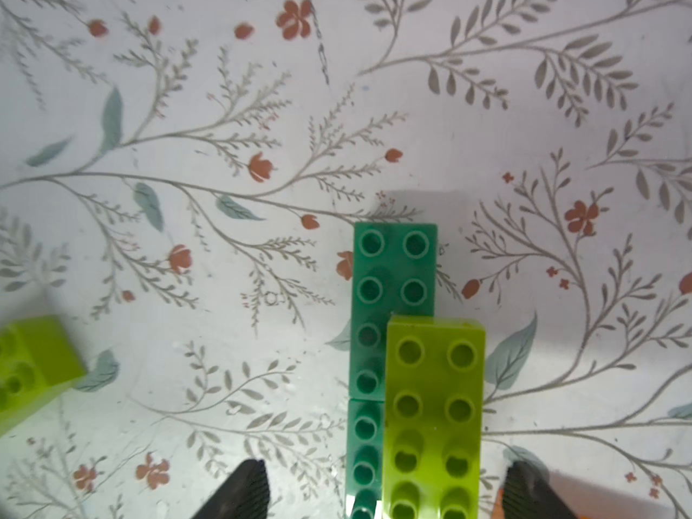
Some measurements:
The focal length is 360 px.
> What forward distance along the approach axis separates the fingertips from the lime green lego brick at [435, 350]? Use mm. Answer in a sentence.
Along the gripper's pointing direction, the lime green lego brick at [435, 350] lies ahead of the fingertips by 32mm.
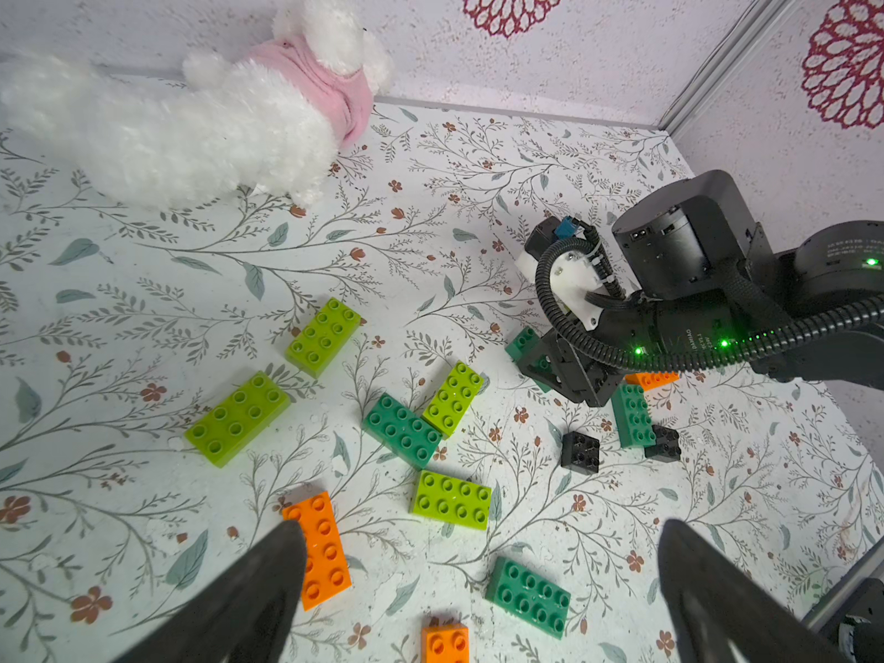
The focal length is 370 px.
> What forward distance along the approach axis separates the fingertips from the lime green brick at [323, 337]? Use mm. Answer in a sentence.
Along the gripper's pointing direction, the lime green brick at [323, 337] lies ahead of the fingertips by 225mm.
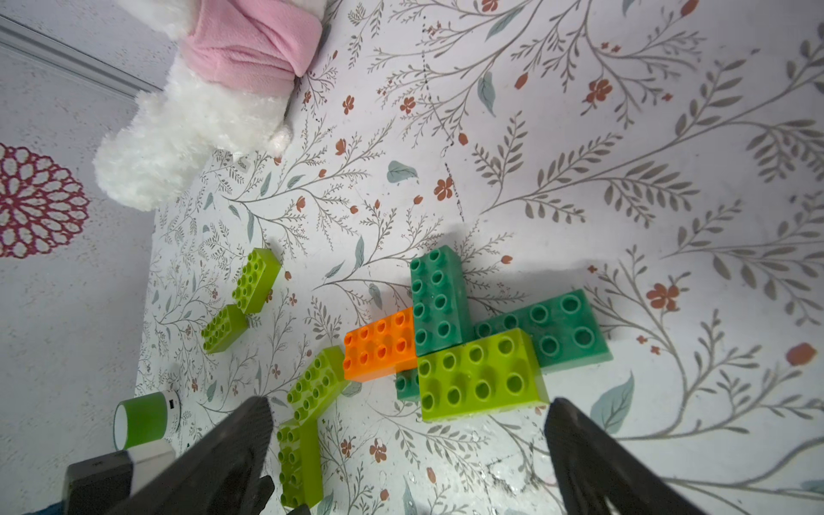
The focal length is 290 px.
> What forward distance along the approach axis separates the fingertips from the orange brick at [379, 344]? Use mm. Answer in a sentence.
Along the gripper's pointing direction, the orange brick at [379, 344] lies ahead of the fingertips by 89mm.
